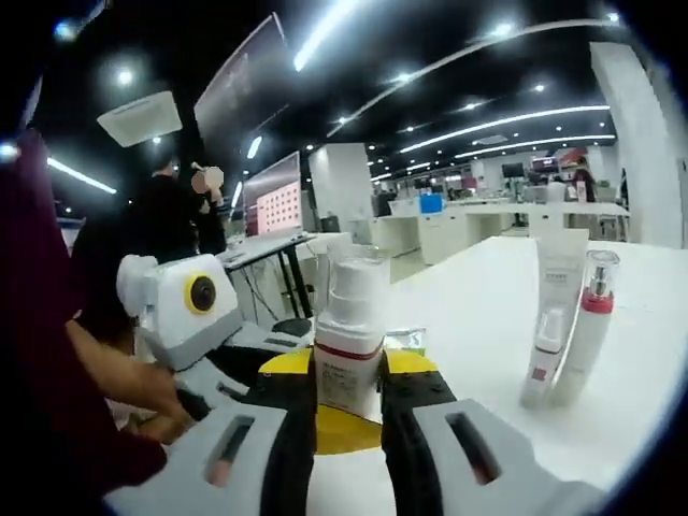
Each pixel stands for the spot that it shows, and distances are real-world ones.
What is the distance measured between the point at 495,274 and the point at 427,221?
2.422m

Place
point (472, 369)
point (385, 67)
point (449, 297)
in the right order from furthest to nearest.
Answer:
1. point (385, 67)
2. point (449, 297)
3. point (472, 369)

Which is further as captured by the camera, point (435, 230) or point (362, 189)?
point (362, 189)

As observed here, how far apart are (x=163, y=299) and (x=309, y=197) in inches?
222.71

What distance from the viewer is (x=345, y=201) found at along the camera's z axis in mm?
4736

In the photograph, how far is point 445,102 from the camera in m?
3.129

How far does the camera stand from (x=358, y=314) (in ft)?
0.315

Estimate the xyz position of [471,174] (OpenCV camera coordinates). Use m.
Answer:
(2.889, -1.848, 4.556)

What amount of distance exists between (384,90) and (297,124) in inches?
68.04

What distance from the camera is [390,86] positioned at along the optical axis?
269.3 cm

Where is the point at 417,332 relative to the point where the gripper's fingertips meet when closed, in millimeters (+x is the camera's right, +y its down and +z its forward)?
(111, 84, 243)

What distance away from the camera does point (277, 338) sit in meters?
0.162

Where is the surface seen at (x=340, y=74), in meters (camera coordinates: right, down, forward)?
(-0.107, -2.412, 2.374)

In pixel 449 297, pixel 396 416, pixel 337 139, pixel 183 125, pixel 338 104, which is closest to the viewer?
pixel 396 416

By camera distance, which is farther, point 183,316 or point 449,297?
point 449,297

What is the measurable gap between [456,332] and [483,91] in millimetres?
4131

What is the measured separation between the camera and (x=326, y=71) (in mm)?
2267

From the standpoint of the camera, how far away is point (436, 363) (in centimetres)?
28.2

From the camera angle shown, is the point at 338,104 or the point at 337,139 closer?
the point at 338,104

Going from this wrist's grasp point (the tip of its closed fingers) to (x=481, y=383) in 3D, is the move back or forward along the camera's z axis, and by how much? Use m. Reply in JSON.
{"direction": "forward", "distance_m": 0.089}

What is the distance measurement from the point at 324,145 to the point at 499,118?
3839 millimetres

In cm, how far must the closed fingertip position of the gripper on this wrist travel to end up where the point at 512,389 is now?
22.5

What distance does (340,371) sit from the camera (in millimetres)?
97

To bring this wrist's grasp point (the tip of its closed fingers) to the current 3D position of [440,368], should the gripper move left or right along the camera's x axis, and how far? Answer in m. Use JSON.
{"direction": "right", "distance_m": 0.118}

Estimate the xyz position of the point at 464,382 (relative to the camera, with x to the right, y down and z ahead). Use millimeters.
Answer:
(150, 165, 229)

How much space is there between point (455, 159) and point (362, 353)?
574.1cm

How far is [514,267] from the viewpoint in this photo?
21.40 inches
